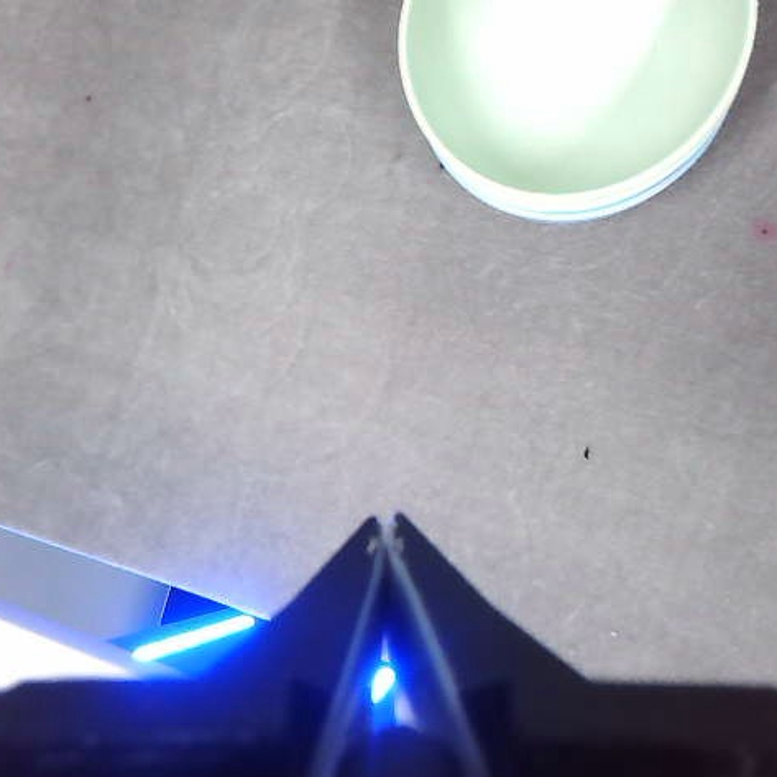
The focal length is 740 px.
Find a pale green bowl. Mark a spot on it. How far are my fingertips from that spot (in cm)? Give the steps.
Where the fingertips would meet: pixel (386, 534), depth ≈ 13.4 cm
Pale green bowl: pixel (559, 107), depth ≈ 37.0 cm
Ahead = object depth − fingertip depth = 37.0 − 13.4 = 23.6 cm
Right of the fingertips ≈ 8.6 cm
Down from the fingertips ≈ -16.8 cm
Straight-line distance = √(ahead² + right² + down²) = √(23.6² + 8.6² + (-16.8)²) = 30.2 cm
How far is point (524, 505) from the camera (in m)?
0.369
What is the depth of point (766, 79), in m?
0.353
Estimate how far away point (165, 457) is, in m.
0.414
